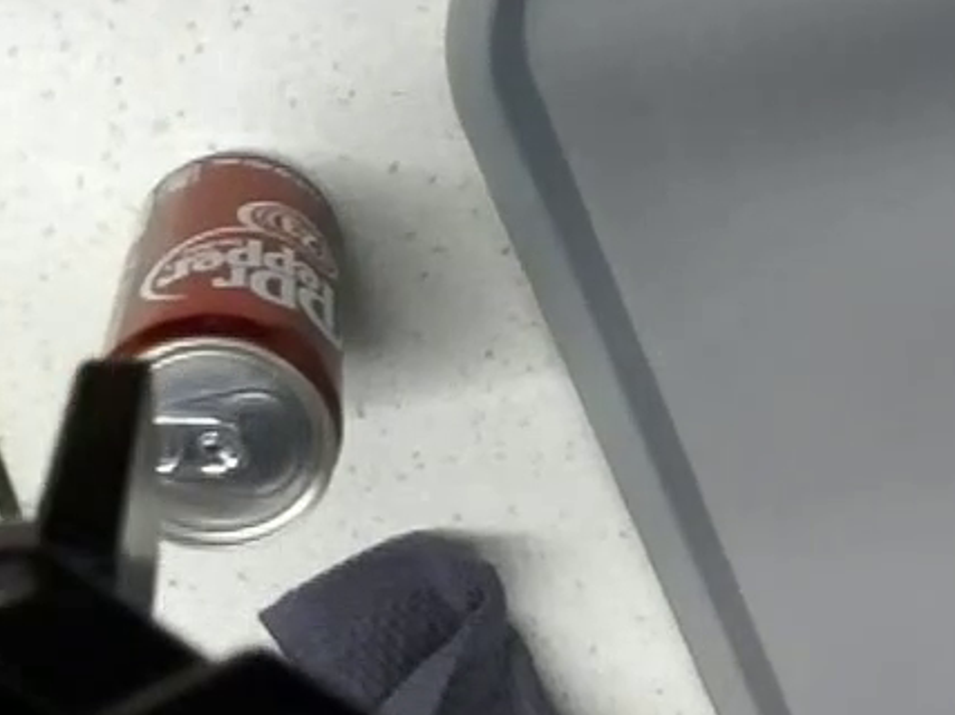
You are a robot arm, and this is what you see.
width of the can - 5.2 centimetres
